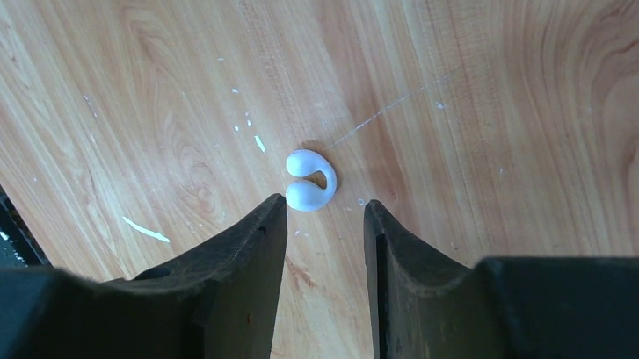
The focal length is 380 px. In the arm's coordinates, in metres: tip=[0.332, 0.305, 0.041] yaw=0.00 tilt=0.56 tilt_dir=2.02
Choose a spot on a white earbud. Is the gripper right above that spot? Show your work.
White earbud: at (308, 197)
Going straight down, the gripper lands at: (340, 180)
Error right in the image ≈ -0.014 m
Error up in the image ≈ -0.008 m
Image right, in the arm's axes = (cos(yaw), sin(yaw)) = (cos(0.00), sin(0.00)) = (1.000, 0.000)
Image up, in the arm's axes = (-sin(yaw), cos(yaw)) = (0.000, 1.000)
Move = error right * image right + error up * image up = -0.014 * (1.000, 0.000) + (-0.008) * (0.000, 1.000) = (-0.014, -0.008) m
Goal = tip + move = (0.332, 0.305) + (-0.014, -0.008) = (0.318, 0.297) m
Distance to move = sqrt((-0.014)^2 + (-0.008)^2) = 0.016 m
Lined up (within 0.02 m)? 0.016 < 0.02, so yes
